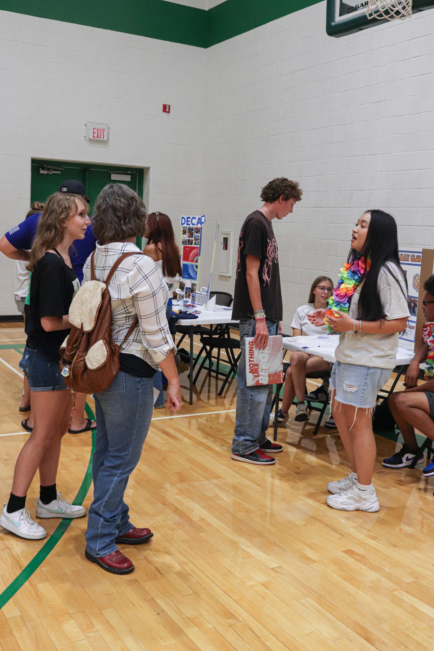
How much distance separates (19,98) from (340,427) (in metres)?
7.31

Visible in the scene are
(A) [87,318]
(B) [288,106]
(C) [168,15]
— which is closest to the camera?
(A) [87,318]

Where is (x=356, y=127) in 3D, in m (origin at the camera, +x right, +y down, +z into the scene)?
(1.58, -2.25, 6.89)

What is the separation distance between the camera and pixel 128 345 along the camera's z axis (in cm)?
227

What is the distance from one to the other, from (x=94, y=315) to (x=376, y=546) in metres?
1.68

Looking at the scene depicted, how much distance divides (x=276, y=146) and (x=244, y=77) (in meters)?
1.44

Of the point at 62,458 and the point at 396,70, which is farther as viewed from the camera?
the point at 396,70

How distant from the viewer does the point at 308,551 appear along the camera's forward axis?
270 cm

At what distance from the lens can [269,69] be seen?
8.33 m

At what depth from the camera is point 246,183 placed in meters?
8.91

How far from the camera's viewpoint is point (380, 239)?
294 cm

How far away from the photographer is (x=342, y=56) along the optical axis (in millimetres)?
7051

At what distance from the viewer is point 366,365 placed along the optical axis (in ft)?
9.83

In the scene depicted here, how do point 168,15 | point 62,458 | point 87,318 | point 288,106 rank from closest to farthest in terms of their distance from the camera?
point 87,318, point 62,458, point 288,106, point 168,15

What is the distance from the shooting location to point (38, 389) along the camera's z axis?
8.51 feet

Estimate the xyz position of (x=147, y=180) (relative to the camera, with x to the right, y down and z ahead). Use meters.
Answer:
(-1.11, -2.32, 9.72)

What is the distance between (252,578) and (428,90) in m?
5.22

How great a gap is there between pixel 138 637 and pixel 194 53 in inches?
370

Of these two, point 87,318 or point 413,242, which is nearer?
point 87,318

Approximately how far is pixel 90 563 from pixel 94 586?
0.60 feet

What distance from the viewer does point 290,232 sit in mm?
7973

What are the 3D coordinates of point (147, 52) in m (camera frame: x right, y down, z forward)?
(-1.07, -4.20, 9.32)

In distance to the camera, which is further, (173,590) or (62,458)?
(62,458)
